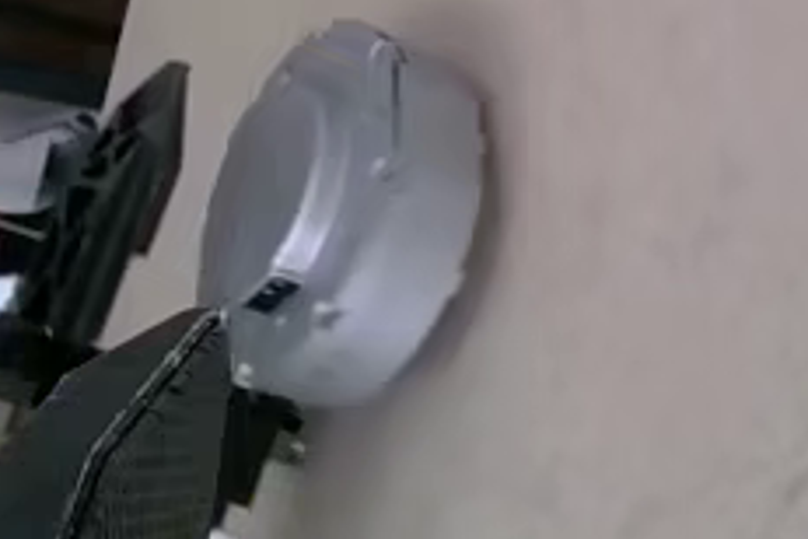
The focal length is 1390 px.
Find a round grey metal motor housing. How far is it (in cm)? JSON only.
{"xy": [337, 215], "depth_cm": 31.5}
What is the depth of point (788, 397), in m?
0.222
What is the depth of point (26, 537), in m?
0.074
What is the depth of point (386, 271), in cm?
31.7
